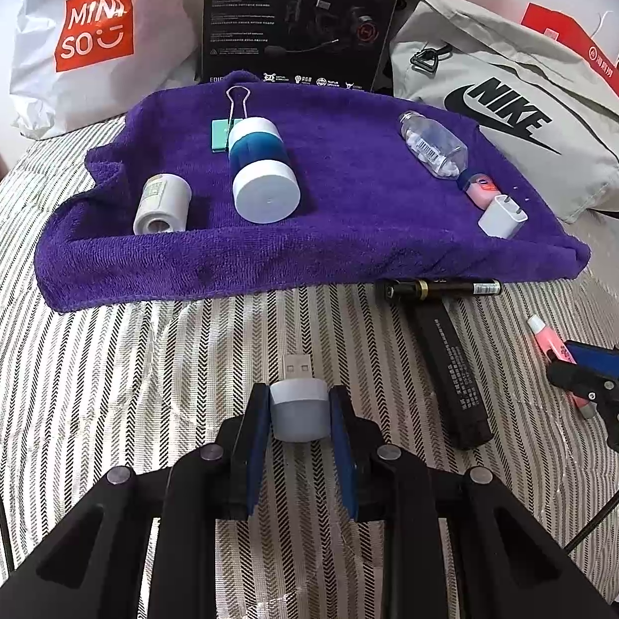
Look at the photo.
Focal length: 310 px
For the small white USB light at column 299, row 410 to end up where the grey Nike bag at column 527, row 120 is, the camera-frame move is 24.7 cm to the right, 24.5 cm up and 10.1 cm forward.
direction to move the black bar to reach the small white USB light, left or right: left
The displacement taking the purple towel at column 353, row 230 to the white roll at column 161, row 205, expressed in the camera's left/right, up/down and forward/back, is 9.2 cm to the left, 1.7 cm up and 0.4 cm forward.
